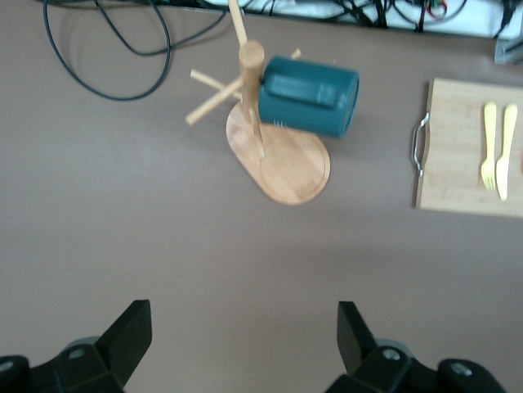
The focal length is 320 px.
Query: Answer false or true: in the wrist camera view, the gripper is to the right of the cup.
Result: false
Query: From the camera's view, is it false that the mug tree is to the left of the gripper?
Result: yes
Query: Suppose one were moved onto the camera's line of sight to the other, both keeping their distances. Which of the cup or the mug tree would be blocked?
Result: the mug tree
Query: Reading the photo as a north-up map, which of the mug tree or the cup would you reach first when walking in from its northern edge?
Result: the cup
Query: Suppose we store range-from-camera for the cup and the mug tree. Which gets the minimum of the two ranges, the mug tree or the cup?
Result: the cup
